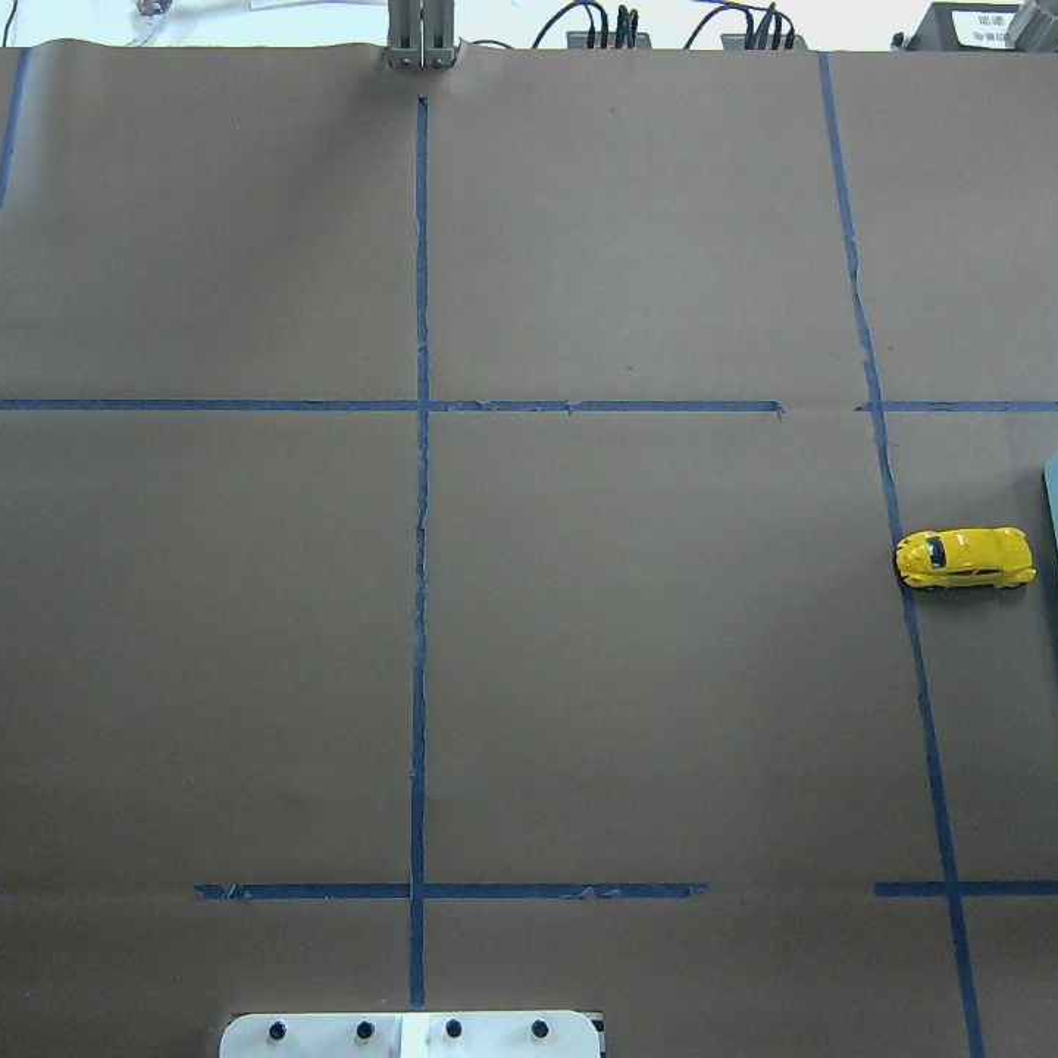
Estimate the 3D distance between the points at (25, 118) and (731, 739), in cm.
86.9
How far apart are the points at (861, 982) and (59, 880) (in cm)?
58.7
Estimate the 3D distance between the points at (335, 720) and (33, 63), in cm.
73.1
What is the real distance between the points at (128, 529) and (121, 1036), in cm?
38.2
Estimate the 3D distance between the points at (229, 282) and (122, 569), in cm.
28.3
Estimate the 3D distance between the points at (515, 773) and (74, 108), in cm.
76.0
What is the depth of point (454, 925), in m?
0.75
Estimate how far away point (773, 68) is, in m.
1.04
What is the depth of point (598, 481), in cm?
87.3
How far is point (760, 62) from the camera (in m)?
1.04
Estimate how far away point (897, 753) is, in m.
0.79
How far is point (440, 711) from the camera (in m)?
0.80
